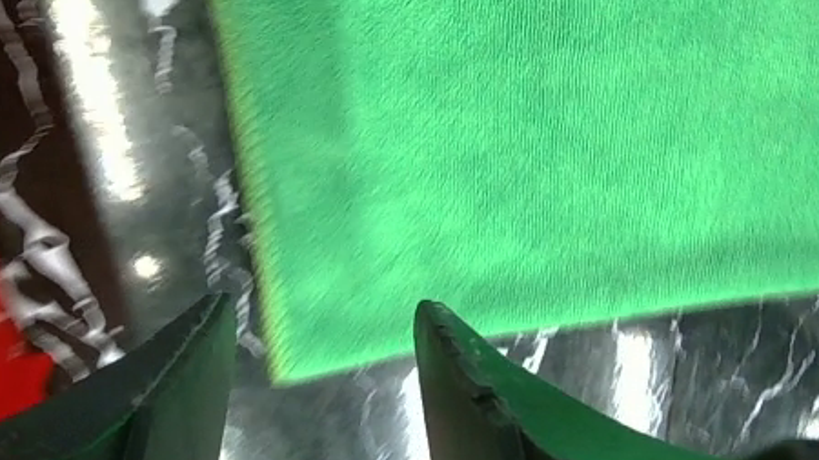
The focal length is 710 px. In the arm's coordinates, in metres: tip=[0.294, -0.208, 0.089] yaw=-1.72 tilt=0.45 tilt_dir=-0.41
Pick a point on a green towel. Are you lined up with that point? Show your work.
Green towel: at (581, 71)
Going straight down, the gripper lands at: (299, 210)
Error right in the image ≈ 0.079 m
Error up in the image ≈ 0.038 m
Image right, in the arm's axes = (cos(yaw), sin(yaw)) = (cos(-1.72), sin(-1.72)) = (-0.149, -0.989)
Image up, in the arm's axes = (-sin(yaw), cos(yaw)) = (0.989, -0.149)
Move = error right · image right + error up · image up = 0.079 · (-0.149, -0.989) + 0.038 · (0.989, -0.149) = (0.026, -0.084) m
New position = tip + move = (0.294, -0.208) + (0.026, -0.084) = (0.320, -0.292) m
Distance to move = √(0.026² + (-0.084)²) = 0.088 m
Lined up (within 0.02 m)? 0.088 ≥ 0.02, so no
